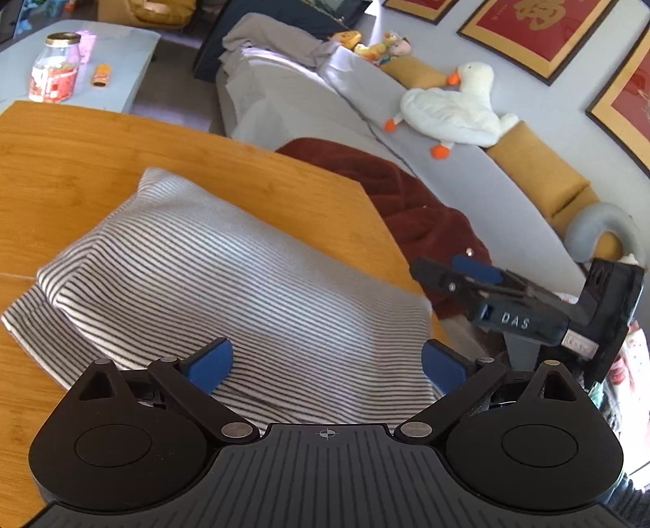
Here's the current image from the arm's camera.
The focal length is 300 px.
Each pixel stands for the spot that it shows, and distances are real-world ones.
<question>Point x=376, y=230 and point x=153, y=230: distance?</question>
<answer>About 13.2 inches, straight-line.</answer>
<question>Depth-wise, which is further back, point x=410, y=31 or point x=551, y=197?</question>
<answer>Looks like point x=410, y=31.</answer>
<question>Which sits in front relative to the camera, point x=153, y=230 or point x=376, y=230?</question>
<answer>Point x=153, y=230, I think.</answer>
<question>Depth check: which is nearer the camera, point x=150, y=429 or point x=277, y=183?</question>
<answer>I'd say point x=150, y=429.</answer>
